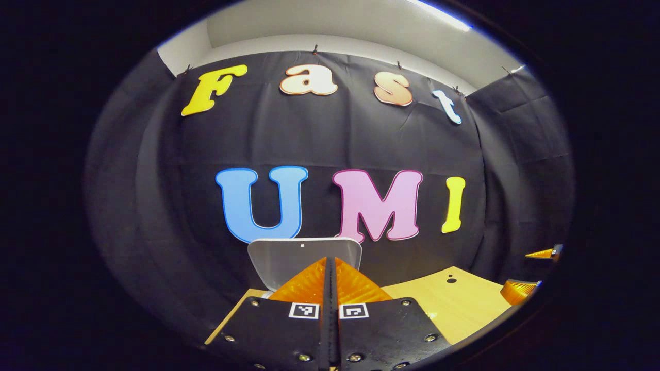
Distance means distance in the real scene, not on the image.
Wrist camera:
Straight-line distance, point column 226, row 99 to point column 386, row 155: 28.3 in.
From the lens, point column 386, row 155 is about 23.5 in away.
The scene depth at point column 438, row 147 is 23.5 in.
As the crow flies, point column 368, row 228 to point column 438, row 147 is 20.0 in.
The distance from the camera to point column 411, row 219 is 24.0 in.
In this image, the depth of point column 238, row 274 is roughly 22.7 in.
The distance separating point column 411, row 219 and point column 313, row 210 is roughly 15.5 in.
